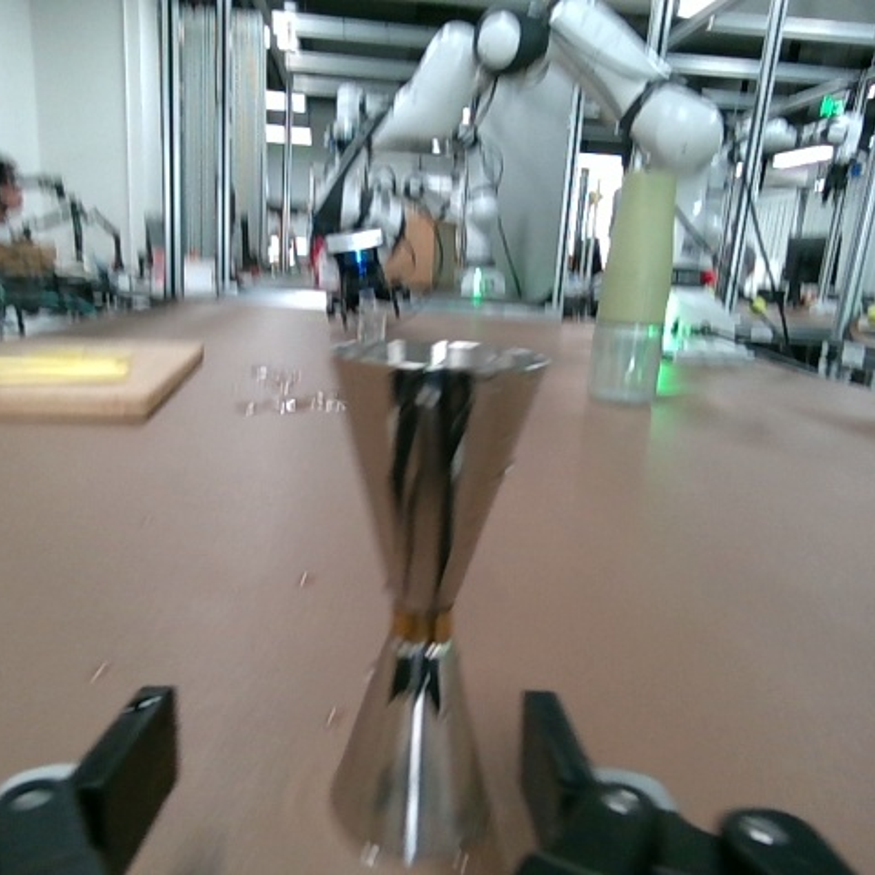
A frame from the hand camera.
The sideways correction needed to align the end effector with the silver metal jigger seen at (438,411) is 2cm to the right.
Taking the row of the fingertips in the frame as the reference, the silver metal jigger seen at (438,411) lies above it.
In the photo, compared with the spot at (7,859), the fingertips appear higher.
